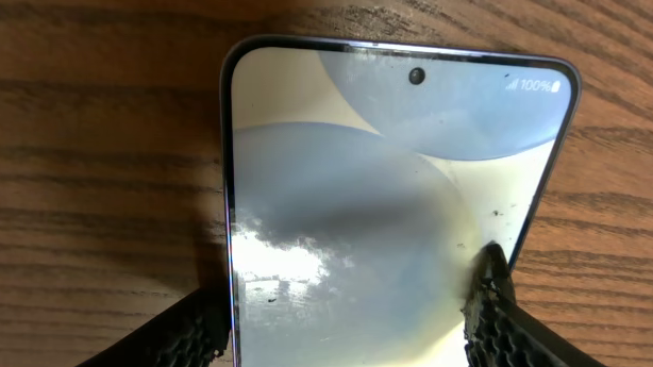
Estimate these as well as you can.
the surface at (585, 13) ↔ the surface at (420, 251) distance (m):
0.068
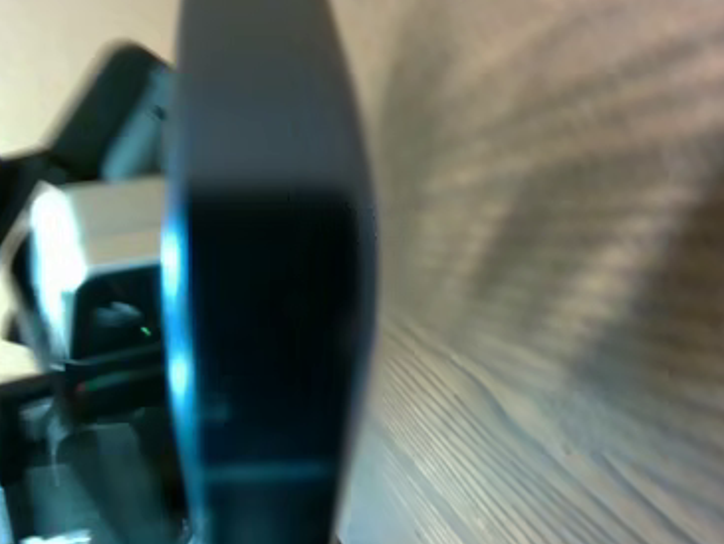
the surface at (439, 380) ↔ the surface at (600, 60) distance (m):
0.141
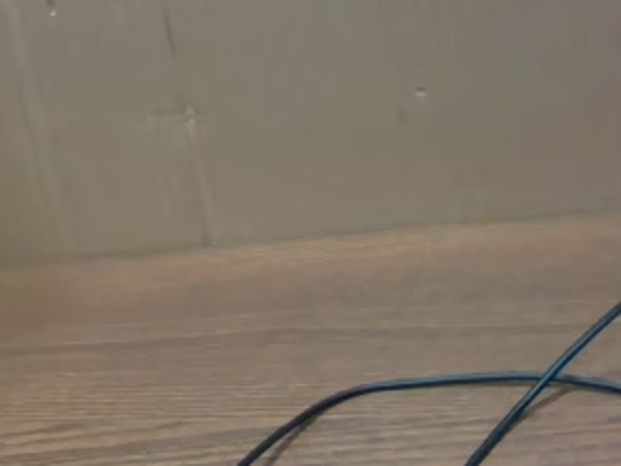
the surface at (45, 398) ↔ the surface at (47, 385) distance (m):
0.016
